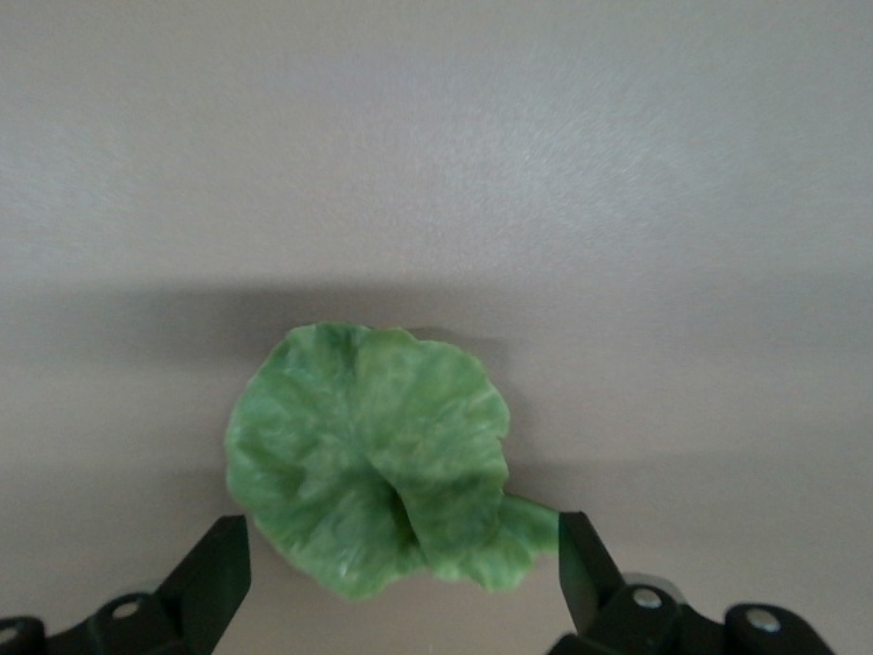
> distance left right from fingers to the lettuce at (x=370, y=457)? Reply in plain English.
The sideways correction needed to align the end effector with the lettuce at (x=370, y=457) is 15 millimeters left.
